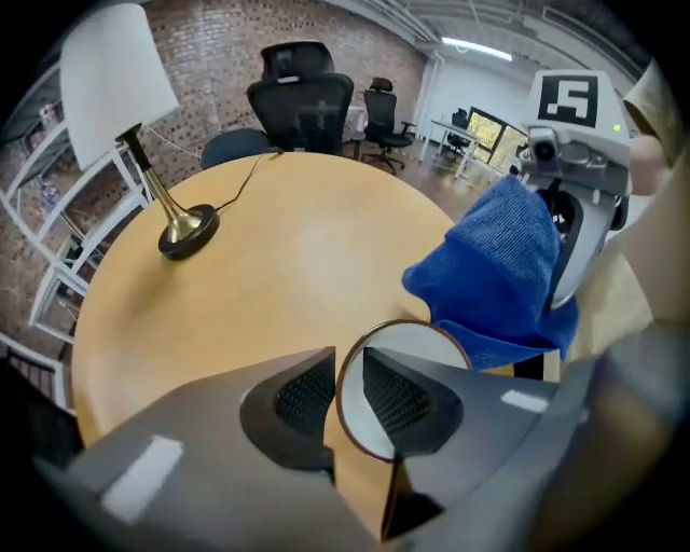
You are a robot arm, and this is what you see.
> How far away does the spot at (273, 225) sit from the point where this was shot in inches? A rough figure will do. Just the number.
10
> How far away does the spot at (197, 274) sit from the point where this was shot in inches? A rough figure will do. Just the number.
8
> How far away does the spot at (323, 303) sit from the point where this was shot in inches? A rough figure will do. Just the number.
8
